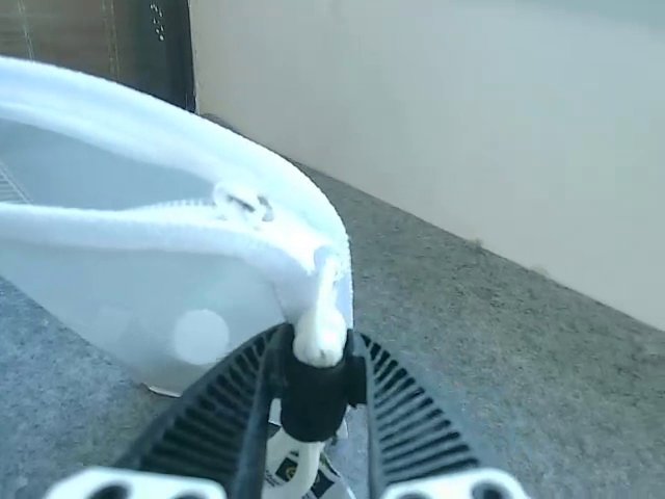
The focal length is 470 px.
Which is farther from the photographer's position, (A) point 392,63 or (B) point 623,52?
(A) point 392,63

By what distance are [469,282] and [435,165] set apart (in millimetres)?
132

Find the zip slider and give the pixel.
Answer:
[240, 201]

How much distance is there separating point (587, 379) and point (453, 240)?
185 millimetres

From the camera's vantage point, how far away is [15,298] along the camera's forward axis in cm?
32.9

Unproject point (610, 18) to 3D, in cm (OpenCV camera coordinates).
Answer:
(19.4, -17.0, 34.4)

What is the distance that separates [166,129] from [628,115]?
1.175ft

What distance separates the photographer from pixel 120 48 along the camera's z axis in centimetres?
61.8

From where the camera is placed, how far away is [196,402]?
93 mm

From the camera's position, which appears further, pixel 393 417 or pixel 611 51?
pixel 611 51

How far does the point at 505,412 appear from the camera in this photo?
0.29 m

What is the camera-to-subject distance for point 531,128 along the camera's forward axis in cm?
40.5

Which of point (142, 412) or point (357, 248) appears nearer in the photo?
point (142, 412)

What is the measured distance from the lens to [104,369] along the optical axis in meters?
0.29

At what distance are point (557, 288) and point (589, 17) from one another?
0.22 meters

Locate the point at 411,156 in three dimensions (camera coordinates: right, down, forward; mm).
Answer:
(69, -98, 492)

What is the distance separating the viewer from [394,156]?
50.6 cm

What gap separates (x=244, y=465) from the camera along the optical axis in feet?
0.26
